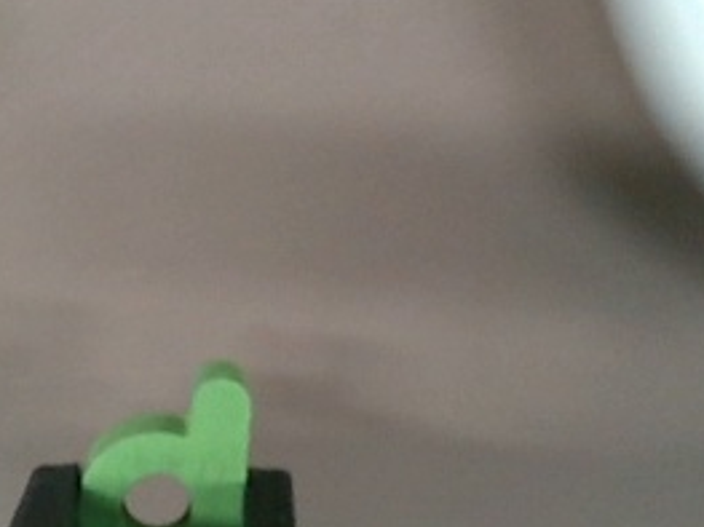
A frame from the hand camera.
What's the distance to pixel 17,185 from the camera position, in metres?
0.192 metres

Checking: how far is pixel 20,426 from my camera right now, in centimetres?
20.7 centimetres

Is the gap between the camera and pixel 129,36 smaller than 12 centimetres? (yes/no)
No

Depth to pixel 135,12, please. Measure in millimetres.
183 millimetres

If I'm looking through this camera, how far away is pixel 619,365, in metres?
0.211 metres

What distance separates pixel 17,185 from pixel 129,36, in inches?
1.4 inches

